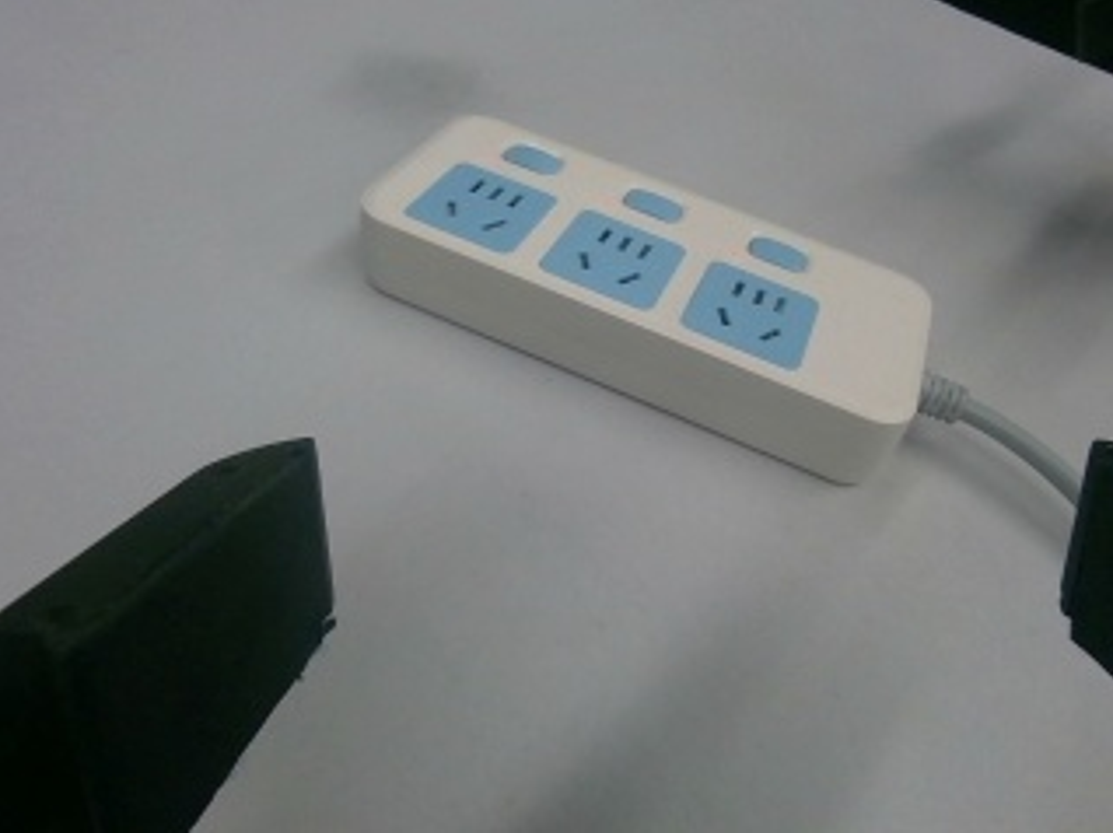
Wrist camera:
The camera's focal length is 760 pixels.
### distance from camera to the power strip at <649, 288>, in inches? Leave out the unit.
8.3

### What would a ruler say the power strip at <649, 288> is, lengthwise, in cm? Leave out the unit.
16.3

